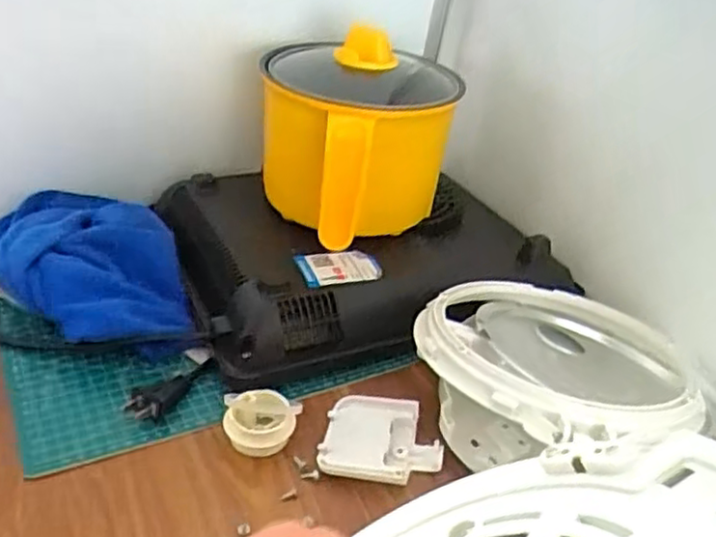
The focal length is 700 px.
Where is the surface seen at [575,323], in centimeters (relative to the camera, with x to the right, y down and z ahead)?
(18.0, 4.5, 57.8)

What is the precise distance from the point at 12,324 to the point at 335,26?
0.375 meters

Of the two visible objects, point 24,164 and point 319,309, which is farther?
point 24,164

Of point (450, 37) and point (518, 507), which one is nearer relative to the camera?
point (518, 507)

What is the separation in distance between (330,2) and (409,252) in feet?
0.730

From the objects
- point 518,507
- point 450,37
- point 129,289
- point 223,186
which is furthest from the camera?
point 450,37

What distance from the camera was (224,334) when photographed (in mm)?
522

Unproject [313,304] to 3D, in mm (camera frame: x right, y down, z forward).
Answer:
(-35, 28, 539)

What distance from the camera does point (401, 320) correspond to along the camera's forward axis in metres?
0.561

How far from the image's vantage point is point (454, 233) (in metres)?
0.654

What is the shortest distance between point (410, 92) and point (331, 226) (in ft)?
0.607

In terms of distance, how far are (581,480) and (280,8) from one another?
0.462 meters

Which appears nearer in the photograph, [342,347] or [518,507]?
[518,507]

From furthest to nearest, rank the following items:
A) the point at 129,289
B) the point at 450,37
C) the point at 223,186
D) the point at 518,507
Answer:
the point at 450,37 → the point at 223,186 → the point at 129,289 → the point at 518,507

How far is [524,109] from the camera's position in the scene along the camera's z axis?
2.204 ft

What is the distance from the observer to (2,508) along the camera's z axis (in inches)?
16.86

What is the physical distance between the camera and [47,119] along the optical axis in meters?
0.774

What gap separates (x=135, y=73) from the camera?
25.24 inches

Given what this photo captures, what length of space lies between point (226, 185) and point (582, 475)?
0.526m

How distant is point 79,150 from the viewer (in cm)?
82.7

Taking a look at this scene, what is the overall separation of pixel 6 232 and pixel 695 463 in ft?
1.797

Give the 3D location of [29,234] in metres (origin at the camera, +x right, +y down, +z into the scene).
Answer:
(-0.260, -0.027, 0.553)

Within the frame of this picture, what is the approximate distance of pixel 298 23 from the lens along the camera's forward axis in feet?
1.972
